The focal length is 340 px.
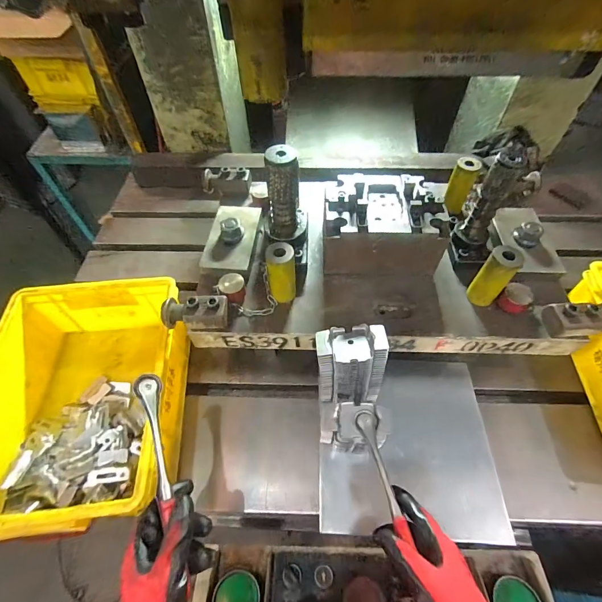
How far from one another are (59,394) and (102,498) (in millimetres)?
252

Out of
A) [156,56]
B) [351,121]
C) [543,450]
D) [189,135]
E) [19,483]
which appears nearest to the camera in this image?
[19,483]

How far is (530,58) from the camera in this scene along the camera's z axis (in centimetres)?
28.5

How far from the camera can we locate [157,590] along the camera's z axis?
296mm

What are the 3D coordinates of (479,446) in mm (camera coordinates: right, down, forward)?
(275, 224, 520)

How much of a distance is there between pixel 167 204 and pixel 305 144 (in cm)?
55.6

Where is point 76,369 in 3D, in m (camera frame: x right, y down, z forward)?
(-0.413, 0.126, 0.623)

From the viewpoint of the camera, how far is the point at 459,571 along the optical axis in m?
0.34

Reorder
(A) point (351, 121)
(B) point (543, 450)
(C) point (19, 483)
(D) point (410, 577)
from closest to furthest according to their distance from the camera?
(D) point (410, 577)
(C) point (19, 483)
(B) point (543, 450)
(A) point (351, 121)

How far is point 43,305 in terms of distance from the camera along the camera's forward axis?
23.21 inches

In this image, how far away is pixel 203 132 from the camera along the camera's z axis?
0.87m

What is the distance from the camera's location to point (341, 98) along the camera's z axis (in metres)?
1.14

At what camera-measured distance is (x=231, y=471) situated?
0.52m

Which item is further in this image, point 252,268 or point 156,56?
point 156,56

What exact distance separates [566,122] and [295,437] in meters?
0.96

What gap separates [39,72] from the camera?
3.587 ft

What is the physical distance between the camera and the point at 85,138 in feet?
4.07

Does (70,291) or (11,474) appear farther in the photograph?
(70,291)

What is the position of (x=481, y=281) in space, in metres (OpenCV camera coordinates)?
(0.266, -0.029, 0.500)

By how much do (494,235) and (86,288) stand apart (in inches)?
27.58

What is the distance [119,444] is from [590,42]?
68.1cm

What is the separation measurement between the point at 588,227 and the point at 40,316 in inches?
46.30
